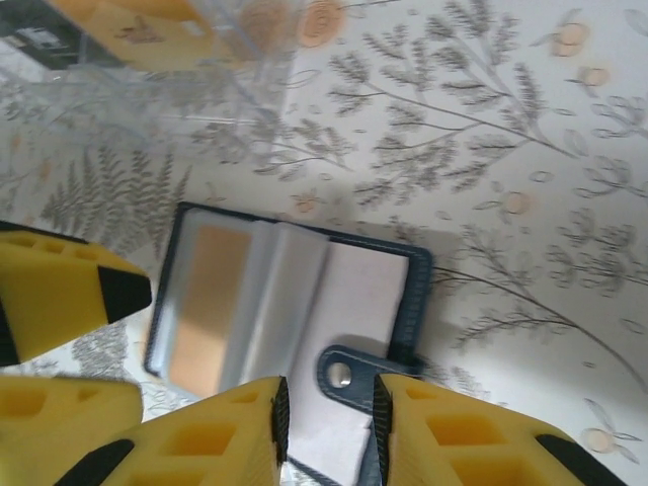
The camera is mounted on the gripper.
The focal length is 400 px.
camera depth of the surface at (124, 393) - 0.107 meters
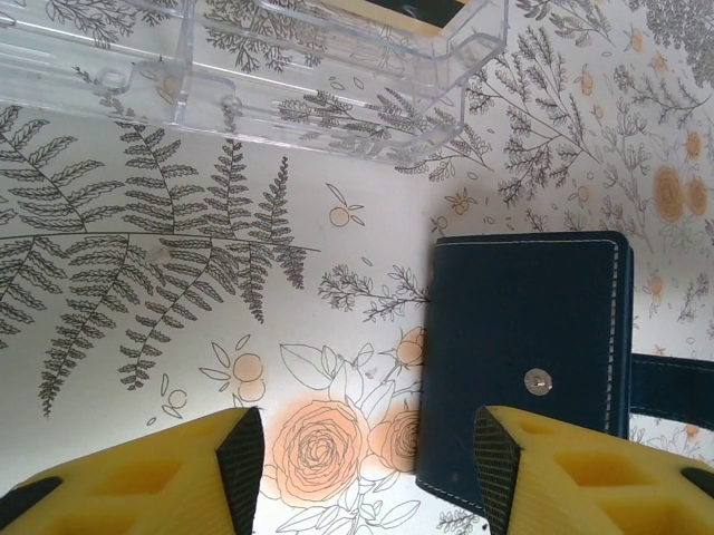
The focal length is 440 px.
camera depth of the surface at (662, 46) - 0.303 meters
